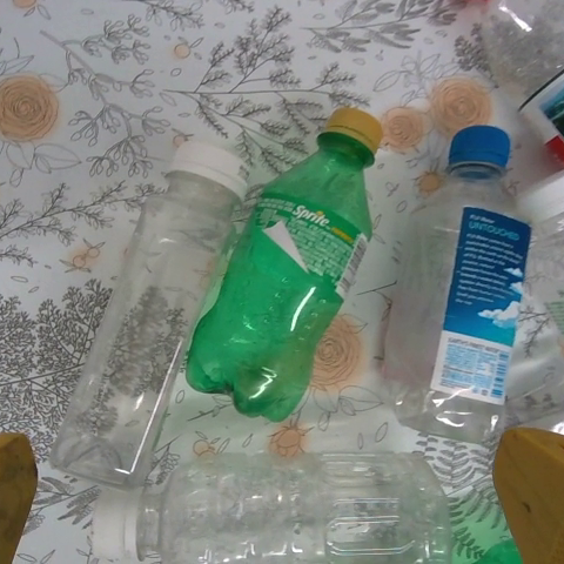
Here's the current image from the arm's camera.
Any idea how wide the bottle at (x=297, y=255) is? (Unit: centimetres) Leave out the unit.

6

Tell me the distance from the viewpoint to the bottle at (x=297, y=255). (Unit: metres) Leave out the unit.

0.21

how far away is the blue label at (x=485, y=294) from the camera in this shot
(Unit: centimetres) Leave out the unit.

22

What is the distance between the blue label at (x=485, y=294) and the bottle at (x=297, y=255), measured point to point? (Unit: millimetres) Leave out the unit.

93

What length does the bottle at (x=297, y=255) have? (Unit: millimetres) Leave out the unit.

155

